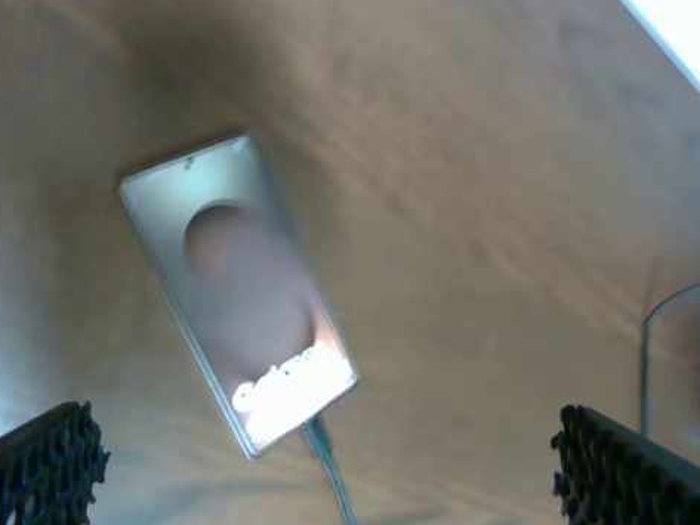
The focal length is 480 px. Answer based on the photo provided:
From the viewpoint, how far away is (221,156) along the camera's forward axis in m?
0.26

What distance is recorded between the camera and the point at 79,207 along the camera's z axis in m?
0.23

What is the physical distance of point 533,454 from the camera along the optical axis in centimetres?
39.5

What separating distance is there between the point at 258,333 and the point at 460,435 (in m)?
0.18

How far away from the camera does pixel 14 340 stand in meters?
0.21

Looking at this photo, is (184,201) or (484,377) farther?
(484,377)

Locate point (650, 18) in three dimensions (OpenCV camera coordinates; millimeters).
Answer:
(335, -273, 540)

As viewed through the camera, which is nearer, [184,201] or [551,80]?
[184,201]

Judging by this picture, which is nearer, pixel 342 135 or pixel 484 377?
pixel 342 135

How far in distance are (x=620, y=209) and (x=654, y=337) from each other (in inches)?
5.62

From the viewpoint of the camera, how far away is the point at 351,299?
1.013 ft

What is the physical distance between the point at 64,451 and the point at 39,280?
0.16 metres

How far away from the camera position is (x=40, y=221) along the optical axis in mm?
218

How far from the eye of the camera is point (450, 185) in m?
0.36

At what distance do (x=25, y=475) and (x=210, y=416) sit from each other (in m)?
0.19

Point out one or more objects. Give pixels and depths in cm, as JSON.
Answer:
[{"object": "phone", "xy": [239, 284], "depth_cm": 26.1}]

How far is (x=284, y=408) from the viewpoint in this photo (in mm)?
272

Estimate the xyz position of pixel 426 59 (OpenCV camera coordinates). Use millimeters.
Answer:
(57, -150, 357)
